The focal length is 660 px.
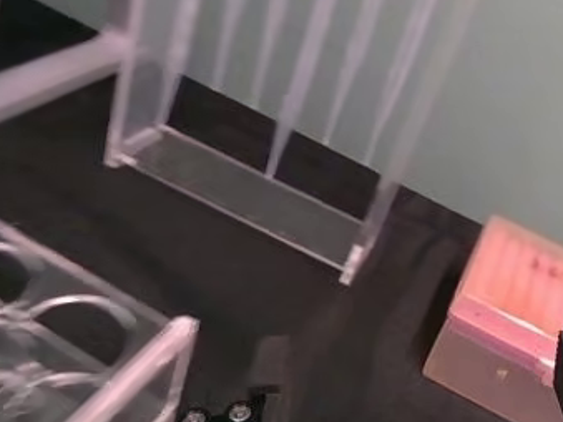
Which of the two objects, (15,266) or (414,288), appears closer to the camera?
(15,266)

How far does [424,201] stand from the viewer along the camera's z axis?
42.2cm

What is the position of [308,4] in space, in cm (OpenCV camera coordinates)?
(3.1, -24.4, 75.6)

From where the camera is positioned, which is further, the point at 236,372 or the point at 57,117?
the point at 57,117

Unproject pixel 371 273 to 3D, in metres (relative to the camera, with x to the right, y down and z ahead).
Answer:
(0.050, 0.034, 0.364)

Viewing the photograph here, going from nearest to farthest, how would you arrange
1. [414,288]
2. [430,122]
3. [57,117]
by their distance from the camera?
[414,288], [57,117], [430,122]

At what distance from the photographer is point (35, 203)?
0.351 metres

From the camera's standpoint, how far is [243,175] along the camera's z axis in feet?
1.320

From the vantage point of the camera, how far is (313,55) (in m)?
0.330

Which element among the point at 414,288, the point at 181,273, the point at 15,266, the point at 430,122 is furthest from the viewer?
the point at 430,122

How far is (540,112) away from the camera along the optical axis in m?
0.676

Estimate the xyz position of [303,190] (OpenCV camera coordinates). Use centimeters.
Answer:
(1.4, -1.3, 41.1)

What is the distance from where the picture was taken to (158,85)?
0.377 metres

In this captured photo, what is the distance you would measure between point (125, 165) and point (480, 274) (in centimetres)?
20.8

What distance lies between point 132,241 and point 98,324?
0.182 feet

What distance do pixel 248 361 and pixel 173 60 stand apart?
166 mm

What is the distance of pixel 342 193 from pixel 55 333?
7.75 inches

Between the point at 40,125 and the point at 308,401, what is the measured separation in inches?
8.83

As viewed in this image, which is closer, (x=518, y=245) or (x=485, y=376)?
(x=485, y=376)

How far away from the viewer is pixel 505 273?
12.19 inches

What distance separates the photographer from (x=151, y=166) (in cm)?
38.7

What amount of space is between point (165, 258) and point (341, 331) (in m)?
0.095

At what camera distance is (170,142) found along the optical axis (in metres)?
0.404
